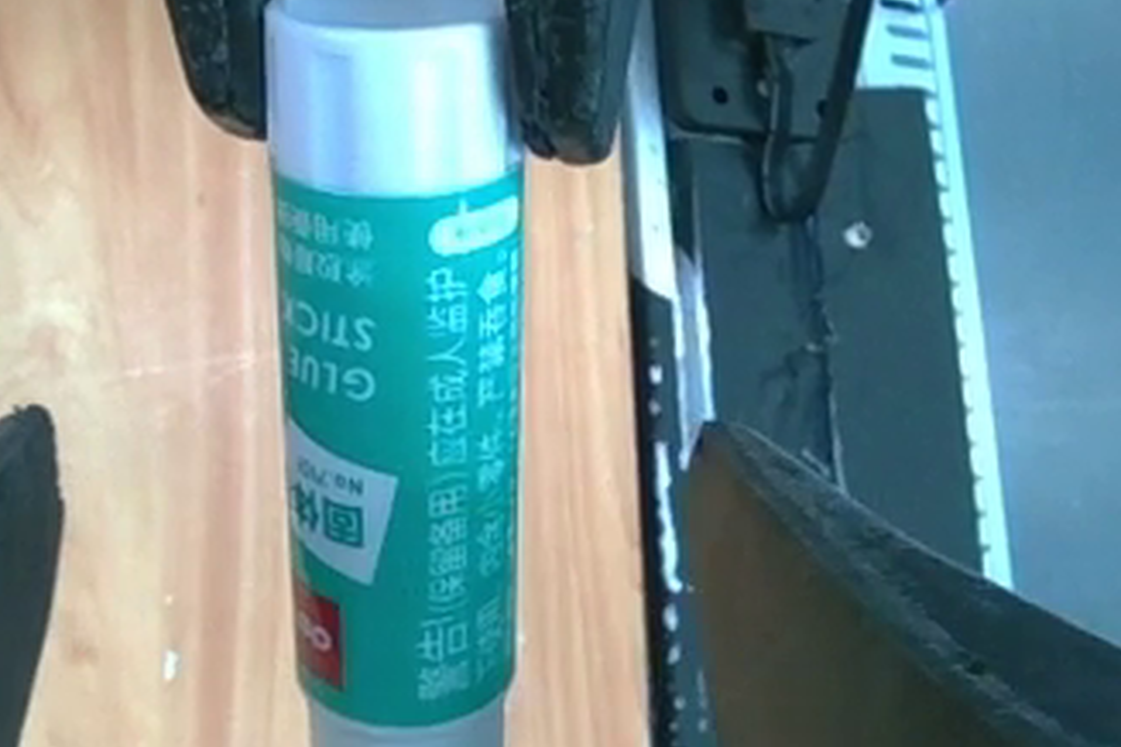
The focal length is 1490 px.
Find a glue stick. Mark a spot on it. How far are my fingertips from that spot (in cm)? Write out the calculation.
Where the fingertips would meet: pixel (372, 456), depth ≈ 14.9 cm
Glue stick: pixel (395, 149), depth ≈ 10.3 cm
Ahead = object depth − fingertip depth = 10.3 − 14.9 = -4.6 cm
Right of the fingertips ≈ 0.2 cm
Down from the fingertips ≈ -2.7 cm
Distance = √(ahead² + right² + down²) = √((-4.6)² + 0.2² + (-2.7)²) = 5.3 cm
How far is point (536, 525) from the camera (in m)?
0.41
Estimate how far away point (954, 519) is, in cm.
46.8
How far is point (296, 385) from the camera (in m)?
0.12
